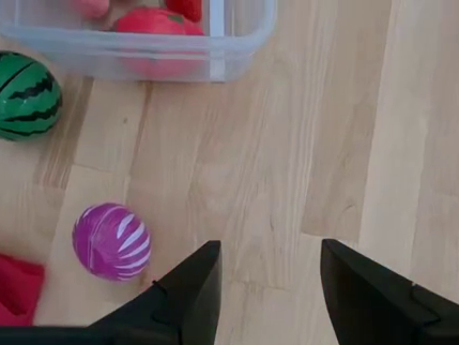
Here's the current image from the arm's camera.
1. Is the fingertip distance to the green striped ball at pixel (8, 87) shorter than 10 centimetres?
no
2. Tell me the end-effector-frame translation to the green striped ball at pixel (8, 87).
15.5 centimetres left, then 4.3 centimetres up, then 13.0 centimetres forward
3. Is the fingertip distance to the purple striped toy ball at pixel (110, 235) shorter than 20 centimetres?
yes
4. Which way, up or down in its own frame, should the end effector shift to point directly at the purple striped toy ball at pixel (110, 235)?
down
